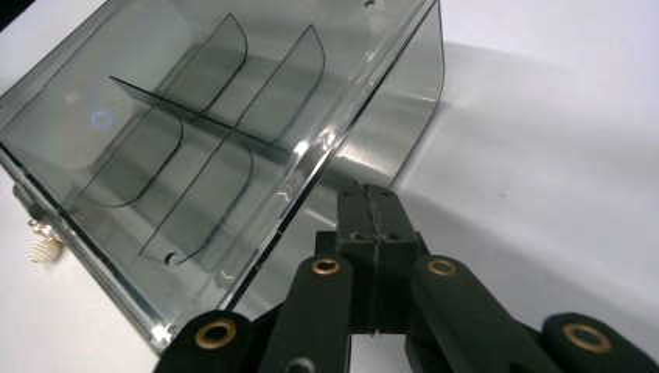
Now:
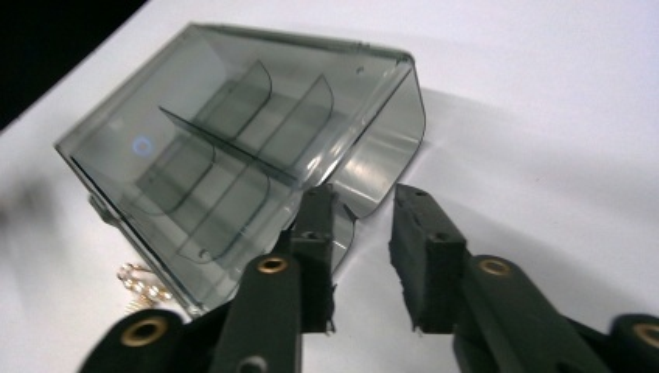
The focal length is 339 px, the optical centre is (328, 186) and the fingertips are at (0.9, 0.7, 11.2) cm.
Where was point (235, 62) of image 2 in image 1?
[201, 20]
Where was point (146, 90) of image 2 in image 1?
[91, 56]
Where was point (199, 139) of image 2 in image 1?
[163, 113]
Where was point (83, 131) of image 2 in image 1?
[9, 105]
